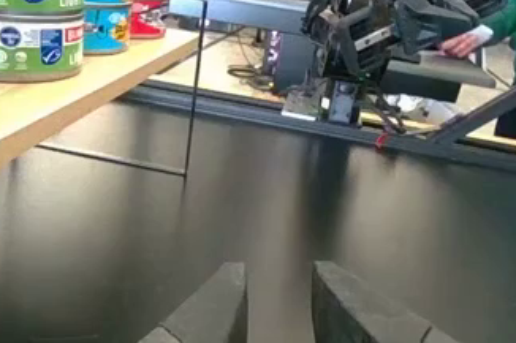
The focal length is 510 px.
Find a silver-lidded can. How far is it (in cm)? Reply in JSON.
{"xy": [30, 45], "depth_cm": 26.0}
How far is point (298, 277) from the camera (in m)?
0.426
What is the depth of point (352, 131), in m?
0.766
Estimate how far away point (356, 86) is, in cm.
74.0
